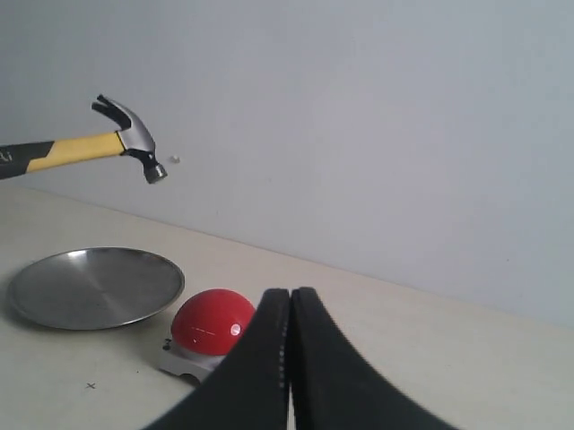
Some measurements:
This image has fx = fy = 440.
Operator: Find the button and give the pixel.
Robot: <212, 324>
